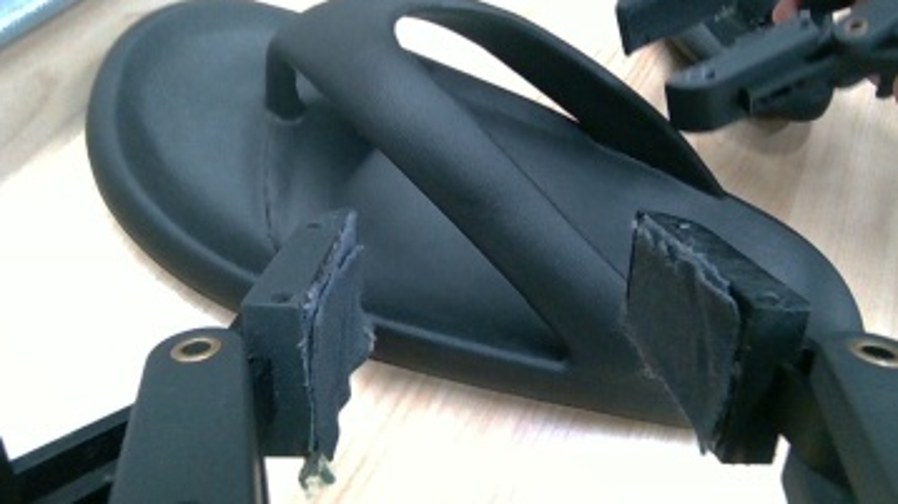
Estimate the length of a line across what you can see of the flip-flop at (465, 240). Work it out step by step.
Physical size ≈ 11.9 cm
Opposite edges: (422, 370), (536, 27)
Apparent size = √((536 − 422)² + (370 − 27)²) = 361 px
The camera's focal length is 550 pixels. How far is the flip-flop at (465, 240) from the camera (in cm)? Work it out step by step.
Distance = focal length × physical size ÷ apparent size = 550 × 11.9 ÷ 361 = 18.1 cm
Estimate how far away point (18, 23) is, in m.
0.183
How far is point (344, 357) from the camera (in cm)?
9.1
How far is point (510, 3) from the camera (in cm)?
26.3
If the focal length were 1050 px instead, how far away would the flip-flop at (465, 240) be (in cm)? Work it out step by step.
Distance = focal length × physical size ÷ apparent size = 1050 × 11.9 ÷ 361 = 34.6 cm
